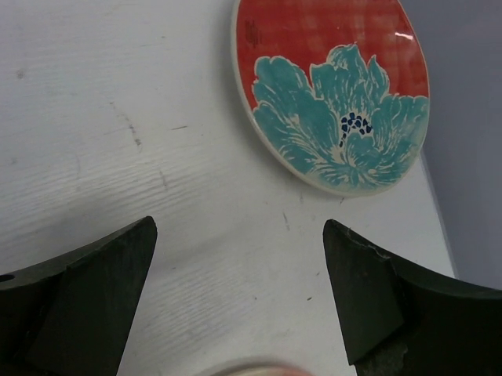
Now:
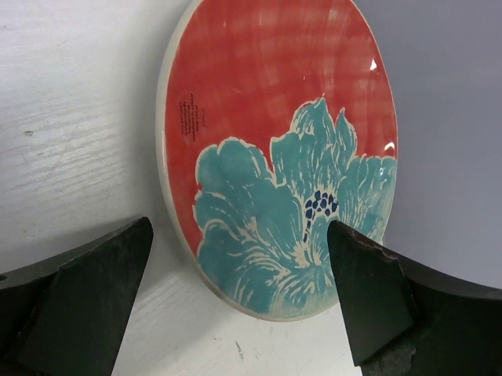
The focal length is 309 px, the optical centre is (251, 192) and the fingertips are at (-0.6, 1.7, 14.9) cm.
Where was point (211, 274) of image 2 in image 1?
[262, 128]
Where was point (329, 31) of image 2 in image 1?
out of view
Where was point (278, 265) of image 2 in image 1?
[316, 153]
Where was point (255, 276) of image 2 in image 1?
[296, 151]
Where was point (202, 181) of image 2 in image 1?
[258, 75]
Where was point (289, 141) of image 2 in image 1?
[326, 69]
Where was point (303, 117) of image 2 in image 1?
[337, 55]
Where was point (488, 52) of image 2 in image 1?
out of view
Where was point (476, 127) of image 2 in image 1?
out of view
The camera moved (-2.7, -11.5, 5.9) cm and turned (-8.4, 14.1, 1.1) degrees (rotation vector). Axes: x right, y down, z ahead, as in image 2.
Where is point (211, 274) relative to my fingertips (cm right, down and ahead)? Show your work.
Match in image 1: (262, 128)
Lens distortion: small
With the camera's turn undone = (262, 128) rotated by (8.4, -14.1, -1.1) degrees = (182, 77)
Shift in y = 77 - 274 = -197 px
Pixels from centre = 77 - 192 = -115 px
Depth = (focal length * move down - pixels from centre * move ahead) / shift = (309 * (-11.5) - (-115) * 5.9) / (-197) = (-3553.5 - (-678.5)) / (-197) = -2875 / (-197) = 14.6 cm
Right of the camera = (x - centre x) * depth / focal length = (211 - 251) * 14.6 / 309 = -1.9 cm
Down from the camera = (y - centre y) * depth / focal length = (274 - 192) * 14.6 / 309 = 3.9 cm
From the fingertips = (right, down, depth) - fingertips = (-1.9, 3.9, 14.6) - (-0.6, 1.7, 14.9) = (-1.3, 2.2, -0.3) cm
Between the fingers? maybe
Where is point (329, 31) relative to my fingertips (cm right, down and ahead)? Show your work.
Match in image 1: out of view, so can't triangulate
Estimated depth ~ 20.8 cm
Right of the camera ~ 5.4 cm
Down from the camera ~ -11.0 cm
From the fingertips = (right, down, depth) - fingertips = (5.4, -11.0, 20.8) - (-0.6, 1.7, 14.9) = (6.0, -12.7, 5.9) cm
Between the fingers? no
